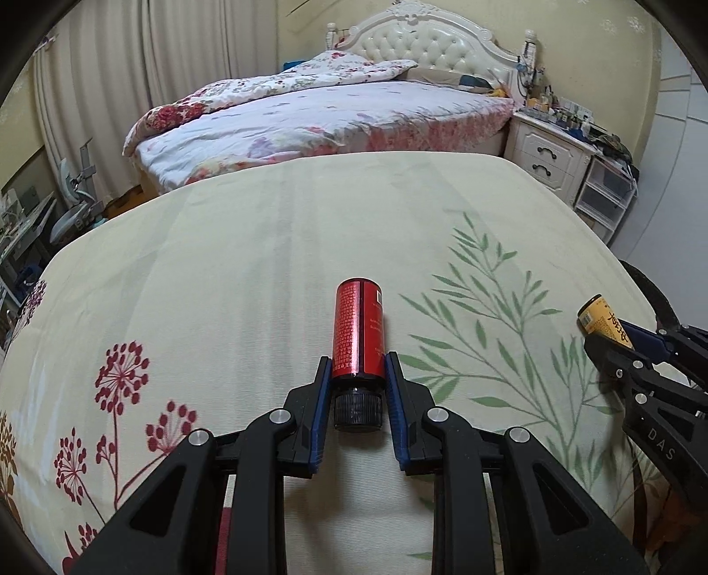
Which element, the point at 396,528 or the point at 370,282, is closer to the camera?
the point at 396,528

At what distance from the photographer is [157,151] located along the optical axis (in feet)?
1.820

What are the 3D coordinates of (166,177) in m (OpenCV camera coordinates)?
(-0.394, -0.247, 0.416)

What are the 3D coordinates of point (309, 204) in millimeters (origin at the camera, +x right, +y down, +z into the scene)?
(-42, -81, 223)

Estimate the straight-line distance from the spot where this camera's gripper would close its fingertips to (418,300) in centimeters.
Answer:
5.4

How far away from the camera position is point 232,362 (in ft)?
0.425

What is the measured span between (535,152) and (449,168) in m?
1.435

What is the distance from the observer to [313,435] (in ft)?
0.235

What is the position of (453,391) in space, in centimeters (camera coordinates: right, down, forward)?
(4.6, 4.5, 11.9)

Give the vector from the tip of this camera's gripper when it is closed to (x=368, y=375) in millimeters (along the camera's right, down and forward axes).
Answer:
(4, -5, -30)

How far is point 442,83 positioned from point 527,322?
5.733ft

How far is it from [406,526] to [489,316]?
12.1cm

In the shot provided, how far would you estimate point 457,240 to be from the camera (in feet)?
0.625

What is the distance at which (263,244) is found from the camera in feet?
0.621

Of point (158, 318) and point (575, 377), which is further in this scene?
point (158, 318)

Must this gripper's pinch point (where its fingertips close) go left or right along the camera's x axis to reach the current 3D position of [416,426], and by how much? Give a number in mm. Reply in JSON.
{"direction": "right", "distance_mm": 18}

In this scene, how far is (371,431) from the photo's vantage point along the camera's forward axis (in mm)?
106

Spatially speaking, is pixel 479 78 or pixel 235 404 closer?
pixel 235 404

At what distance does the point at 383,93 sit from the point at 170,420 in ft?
3.638

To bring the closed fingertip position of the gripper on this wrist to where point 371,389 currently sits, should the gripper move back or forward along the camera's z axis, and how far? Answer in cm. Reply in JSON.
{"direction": "back", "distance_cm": 2.7}

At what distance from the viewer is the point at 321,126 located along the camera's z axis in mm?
455

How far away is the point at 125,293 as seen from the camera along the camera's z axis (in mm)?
162

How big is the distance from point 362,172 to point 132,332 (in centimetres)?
25.3

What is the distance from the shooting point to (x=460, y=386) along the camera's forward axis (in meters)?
0.121

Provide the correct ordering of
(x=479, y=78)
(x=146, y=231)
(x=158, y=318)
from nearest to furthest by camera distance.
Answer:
1. (x=158, y=318)
2. (x=146, y=231)
3. (x=479, y=78)

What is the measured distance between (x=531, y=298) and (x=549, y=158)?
157.4 cm

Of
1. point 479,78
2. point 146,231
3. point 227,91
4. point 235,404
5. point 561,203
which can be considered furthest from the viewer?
point 479,78
